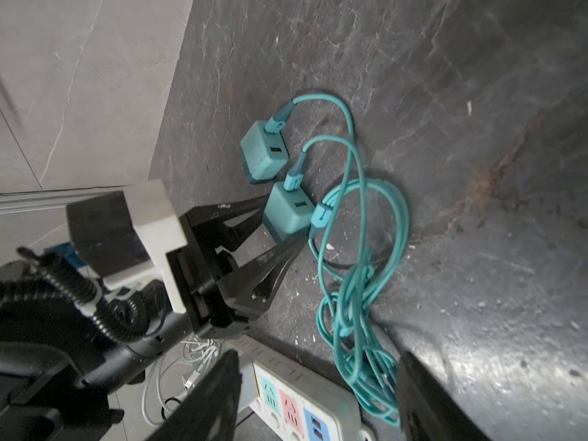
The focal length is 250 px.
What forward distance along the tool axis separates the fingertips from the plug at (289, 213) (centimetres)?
12.4
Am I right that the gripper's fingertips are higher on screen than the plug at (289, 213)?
No.
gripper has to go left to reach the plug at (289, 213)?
Yes.
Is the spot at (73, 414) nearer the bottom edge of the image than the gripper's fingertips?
Yes.
